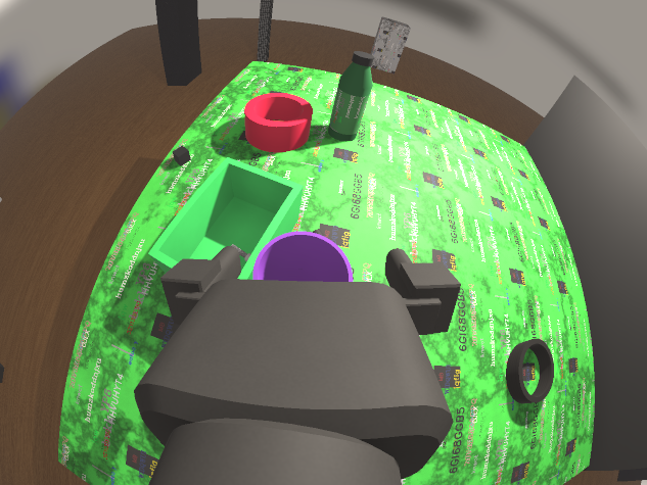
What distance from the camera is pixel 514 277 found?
0.330 meters

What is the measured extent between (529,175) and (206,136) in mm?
745

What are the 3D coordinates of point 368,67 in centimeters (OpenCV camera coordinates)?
(6.3, -24.7, 30.3)

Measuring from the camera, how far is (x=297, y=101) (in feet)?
1.212

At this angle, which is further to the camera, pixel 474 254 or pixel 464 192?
pixel 464 192

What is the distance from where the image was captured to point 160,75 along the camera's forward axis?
173.2cm

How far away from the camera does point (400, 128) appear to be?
18.27 inches

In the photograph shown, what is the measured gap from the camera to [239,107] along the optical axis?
0.418 meters

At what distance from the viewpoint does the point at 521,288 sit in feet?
1.054

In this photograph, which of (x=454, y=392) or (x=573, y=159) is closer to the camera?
(x=454, y=392)

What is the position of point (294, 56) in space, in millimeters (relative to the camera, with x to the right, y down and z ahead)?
(-295, -1901, 2154)

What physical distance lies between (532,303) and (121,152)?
6.372 feet

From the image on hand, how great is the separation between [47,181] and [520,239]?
7.764 feet

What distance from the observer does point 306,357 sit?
0.055 metres

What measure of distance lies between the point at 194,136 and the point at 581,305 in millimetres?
803

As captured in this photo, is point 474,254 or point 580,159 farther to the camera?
point 580,159

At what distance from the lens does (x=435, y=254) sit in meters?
0.323
